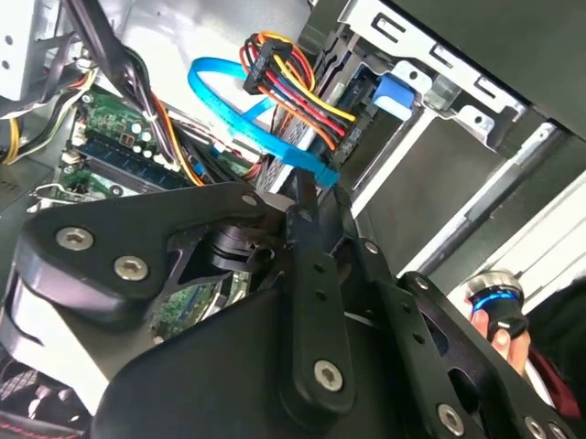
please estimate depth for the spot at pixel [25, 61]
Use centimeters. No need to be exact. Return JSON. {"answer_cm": 14}
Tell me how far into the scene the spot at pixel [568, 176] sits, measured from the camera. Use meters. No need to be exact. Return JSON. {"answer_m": 0.15}
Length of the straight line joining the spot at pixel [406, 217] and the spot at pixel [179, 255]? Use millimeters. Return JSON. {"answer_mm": 192}
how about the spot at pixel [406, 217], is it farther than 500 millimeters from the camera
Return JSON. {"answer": false}
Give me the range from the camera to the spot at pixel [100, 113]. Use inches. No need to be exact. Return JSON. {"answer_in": 12}
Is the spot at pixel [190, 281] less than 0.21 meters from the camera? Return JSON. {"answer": true}
